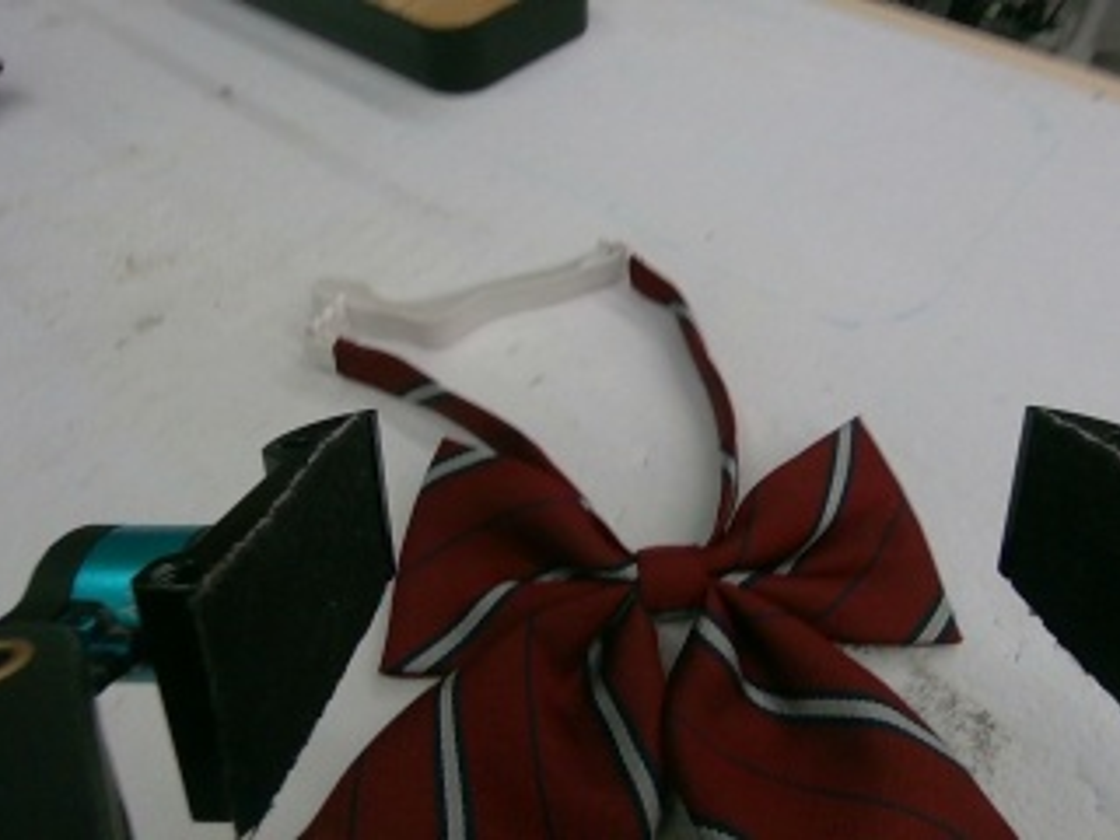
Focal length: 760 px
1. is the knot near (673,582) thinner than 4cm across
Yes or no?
Yes.
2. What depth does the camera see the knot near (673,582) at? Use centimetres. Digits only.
17.2
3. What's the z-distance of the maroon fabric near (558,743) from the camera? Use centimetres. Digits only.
15.3
